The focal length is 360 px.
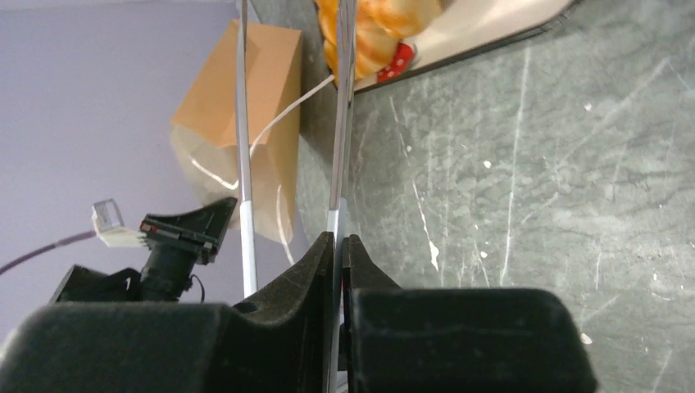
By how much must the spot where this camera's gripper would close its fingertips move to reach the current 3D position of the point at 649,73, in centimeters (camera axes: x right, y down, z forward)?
(17.0, -8.6, 4.6)

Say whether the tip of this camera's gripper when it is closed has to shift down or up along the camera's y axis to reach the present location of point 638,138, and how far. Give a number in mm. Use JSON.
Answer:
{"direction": "up", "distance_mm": 52}

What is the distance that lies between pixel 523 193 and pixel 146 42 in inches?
33.04

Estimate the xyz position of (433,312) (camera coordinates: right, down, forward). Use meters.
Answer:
(0.007, 0.011, 0.033)

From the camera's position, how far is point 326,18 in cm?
41.9

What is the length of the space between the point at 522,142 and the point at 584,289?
0.122 metres

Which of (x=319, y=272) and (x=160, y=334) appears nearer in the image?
(x=160, y=334)

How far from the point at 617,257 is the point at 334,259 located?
22.2cm

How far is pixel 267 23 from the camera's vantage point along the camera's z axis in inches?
27.21

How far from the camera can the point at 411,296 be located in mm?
34

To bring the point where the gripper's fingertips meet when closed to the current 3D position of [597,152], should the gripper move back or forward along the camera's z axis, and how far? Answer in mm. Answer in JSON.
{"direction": "forward", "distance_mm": 82}

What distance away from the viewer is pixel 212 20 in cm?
84.0

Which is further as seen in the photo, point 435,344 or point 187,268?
point 187,268

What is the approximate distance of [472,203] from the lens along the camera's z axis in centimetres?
34.5

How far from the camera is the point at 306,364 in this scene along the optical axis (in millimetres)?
66

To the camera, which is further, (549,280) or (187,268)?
(187,268)

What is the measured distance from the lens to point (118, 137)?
0.743 m

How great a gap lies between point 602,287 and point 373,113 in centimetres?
30.5

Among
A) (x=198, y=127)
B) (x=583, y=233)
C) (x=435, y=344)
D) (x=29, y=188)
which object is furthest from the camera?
(x=29, y=188)

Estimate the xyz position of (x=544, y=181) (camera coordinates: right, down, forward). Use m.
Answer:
(0.146, -0.010, 0.271)

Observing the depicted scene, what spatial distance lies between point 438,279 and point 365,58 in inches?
10.61

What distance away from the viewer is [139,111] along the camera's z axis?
0.763m

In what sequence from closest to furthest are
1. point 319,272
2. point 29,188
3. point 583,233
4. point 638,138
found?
point 319,272
point 638,138
point 583,233
point 29,188

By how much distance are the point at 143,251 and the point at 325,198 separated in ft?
1.353

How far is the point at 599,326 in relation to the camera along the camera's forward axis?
26.5 centimetres

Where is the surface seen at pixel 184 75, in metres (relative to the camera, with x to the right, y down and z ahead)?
(-0.386, -0.272, 0.806)

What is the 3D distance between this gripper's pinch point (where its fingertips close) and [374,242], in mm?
419
